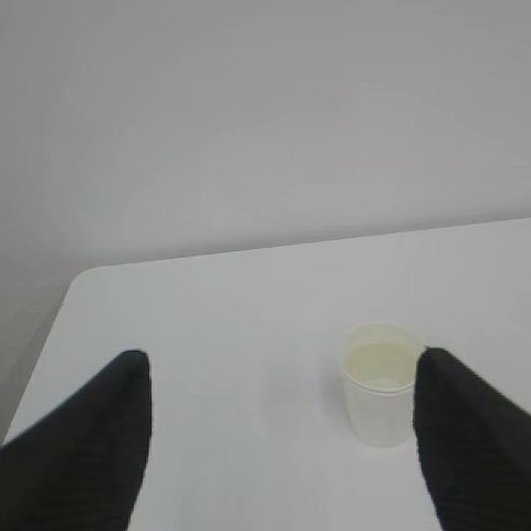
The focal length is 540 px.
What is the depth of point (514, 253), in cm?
63.8
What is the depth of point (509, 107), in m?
0.611
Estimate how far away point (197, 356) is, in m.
0.562
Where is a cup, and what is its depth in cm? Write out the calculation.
Position in the image: (381, 353)
Edge pixels: (369, 444), (387, 323)
Span in the image = sqrt((387 - 369)^2 + (444 - 323)^2) = 122 px
True span ≈ 10.0 cm
Depth = focal length * true span / span in the image = 540 * 10.0 / 122 = 44.3 cm
